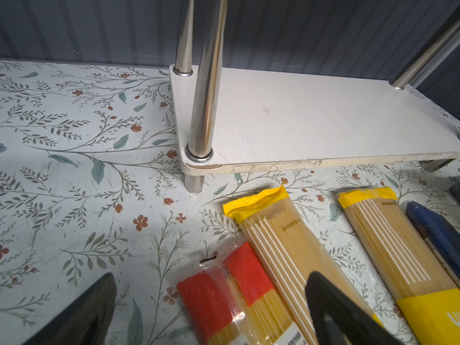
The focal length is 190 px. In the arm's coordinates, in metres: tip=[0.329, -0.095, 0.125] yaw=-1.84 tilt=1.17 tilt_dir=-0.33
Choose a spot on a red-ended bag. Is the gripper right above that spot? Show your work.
Red-ended bag: pixel (212, 292)
Where the gripper would land: (193, 311)
Gap right in the image: about 0.015 m
Gap up in the image: about 0.011 m
Image right, in the arm's axes = (cos(yaw), sin(yaw)) = (cos(-1.84), sin(-1.84)) = (-0.266, -0.964)
Image up, in the arm's axes = (-sin(yaw), cos(yaw)) = (0.964, -0.266)
Move = gap right * image right + gap up * image up = 0.015 * (-0.266, -0.964) + 0.011 * (0.964, -0.266) = (0.007, -0.017) m
New position = tip + move = (0.329, -0.095) + (0.007, -0.017) = (0.336, -0.112) m
Length of the move = sqrt(0.007^2 + (-0.017)^2) = 0.018 m
Lined up (within 0.02 m)? 0.018 < 0.02, so yes
